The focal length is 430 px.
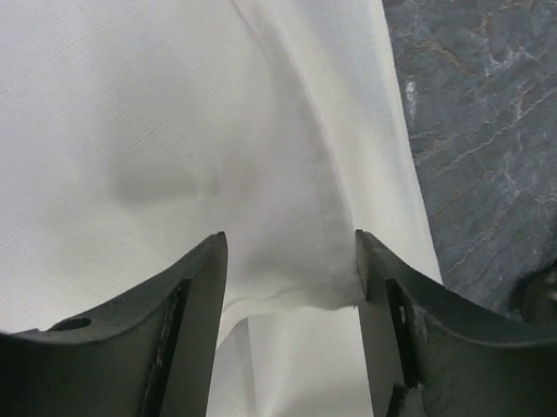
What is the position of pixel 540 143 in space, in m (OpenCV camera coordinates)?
(0.149, -0.037, 0.234)

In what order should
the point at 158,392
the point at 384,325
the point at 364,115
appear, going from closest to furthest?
the point at 158,392
the point at 384,325
the point at 364,115

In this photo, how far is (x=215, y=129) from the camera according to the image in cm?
17.8

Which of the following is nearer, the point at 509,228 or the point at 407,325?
the point at 407,325

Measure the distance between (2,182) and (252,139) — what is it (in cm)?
9.8

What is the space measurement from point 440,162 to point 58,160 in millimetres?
177

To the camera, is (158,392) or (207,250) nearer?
(158,392)

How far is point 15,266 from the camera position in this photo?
171 mm

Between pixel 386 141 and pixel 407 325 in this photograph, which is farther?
pixel 386 141

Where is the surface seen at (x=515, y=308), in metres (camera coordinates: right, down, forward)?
(0.145, 0.061, 0.256)

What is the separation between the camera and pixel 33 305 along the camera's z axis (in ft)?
0.575

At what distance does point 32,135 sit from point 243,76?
0.278ft

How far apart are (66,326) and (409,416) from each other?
64 mm

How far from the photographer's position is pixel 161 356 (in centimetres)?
8.0

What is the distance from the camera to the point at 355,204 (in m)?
0.208

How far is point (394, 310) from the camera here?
3.54 inches

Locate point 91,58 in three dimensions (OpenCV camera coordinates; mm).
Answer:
(-72, -58, 163)

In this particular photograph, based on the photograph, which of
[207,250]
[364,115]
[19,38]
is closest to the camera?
[207,250]

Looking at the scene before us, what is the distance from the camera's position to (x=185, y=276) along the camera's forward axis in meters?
0.104

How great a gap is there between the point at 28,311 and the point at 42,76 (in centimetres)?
9.3

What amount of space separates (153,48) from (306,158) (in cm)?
7.6

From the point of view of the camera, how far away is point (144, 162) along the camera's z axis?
0.174 meters

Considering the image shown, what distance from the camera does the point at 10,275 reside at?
17.1 centimetres
